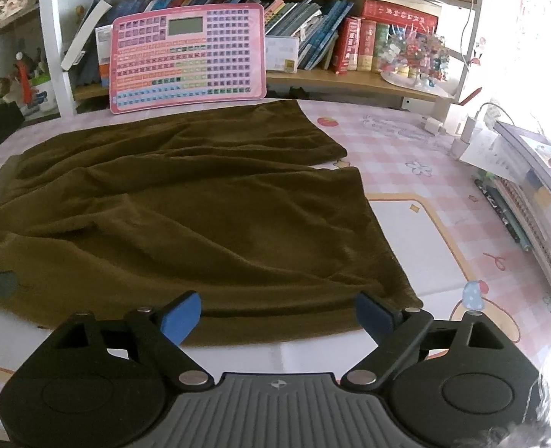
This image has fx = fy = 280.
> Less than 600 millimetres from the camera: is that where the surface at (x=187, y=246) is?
yes
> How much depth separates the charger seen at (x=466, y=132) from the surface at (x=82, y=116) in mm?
73
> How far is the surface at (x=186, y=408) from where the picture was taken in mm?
45
